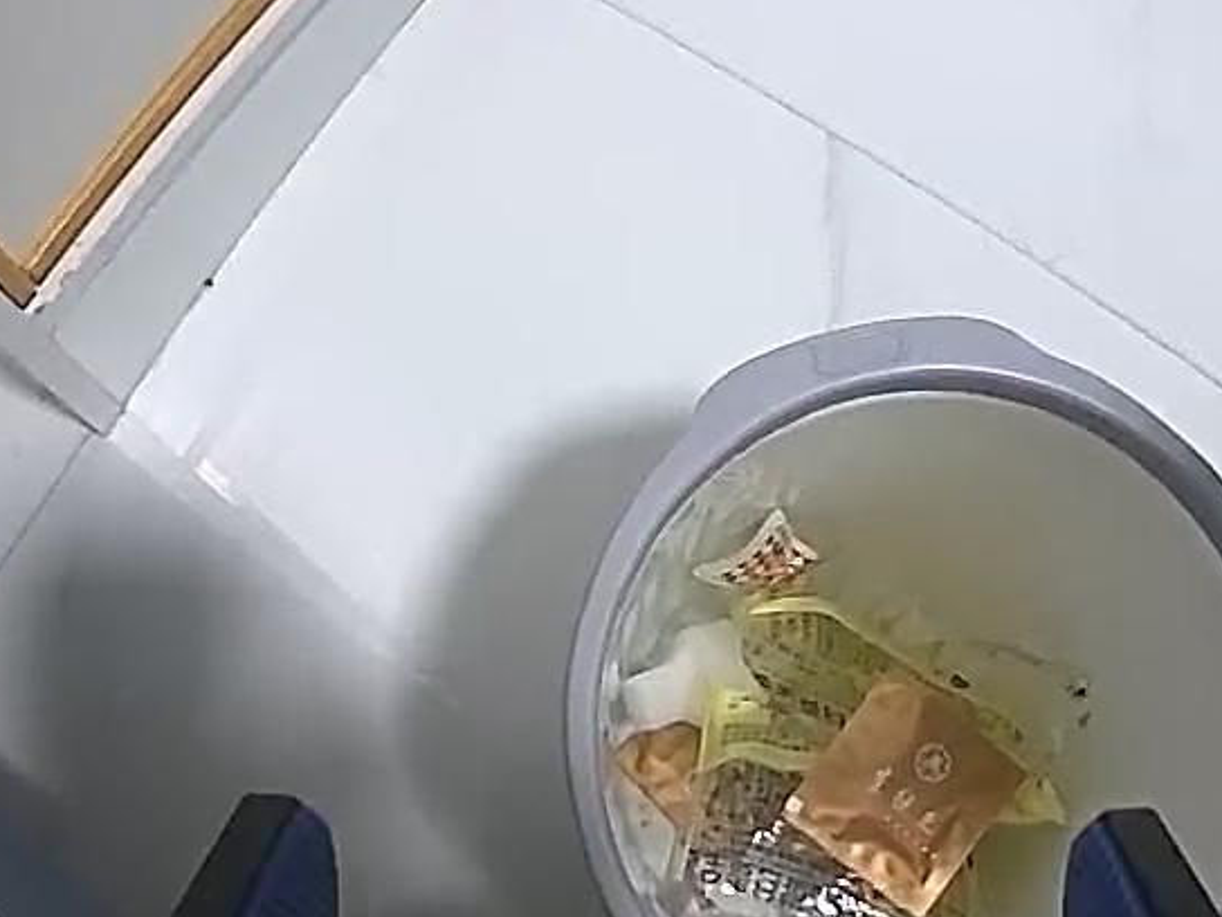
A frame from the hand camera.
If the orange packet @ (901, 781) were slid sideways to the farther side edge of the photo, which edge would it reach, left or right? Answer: Left
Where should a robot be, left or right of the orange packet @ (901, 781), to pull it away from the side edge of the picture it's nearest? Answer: Left
